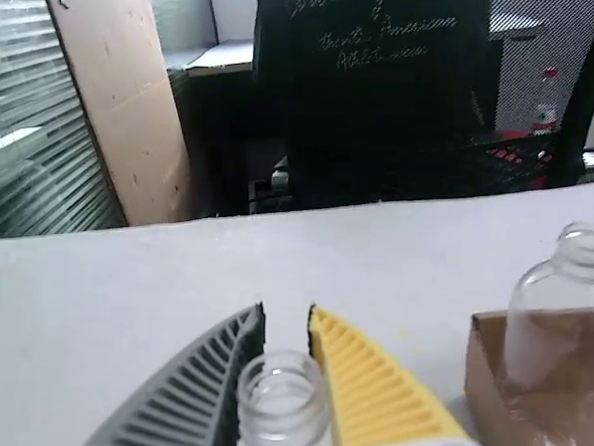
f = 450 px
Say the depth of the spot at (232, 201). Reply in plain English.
Relative to the camera, the spot at (232, 201) sits at a depth of 1581 mm.

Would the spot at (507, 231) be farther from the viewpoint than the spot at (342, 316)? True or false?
true

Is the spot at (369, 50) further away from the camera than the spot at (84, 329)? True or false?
true

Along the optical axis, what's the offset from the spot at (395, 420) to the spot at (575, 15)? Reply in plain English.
Relative to the camera, the spot at (575, 15) is deeper than the spot at (395, 420) by 451 mm.

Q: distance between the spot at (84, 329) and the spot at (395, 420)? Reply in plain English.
From the spot at (84, 329) to the spot at (395, 420) it is 284 mm.

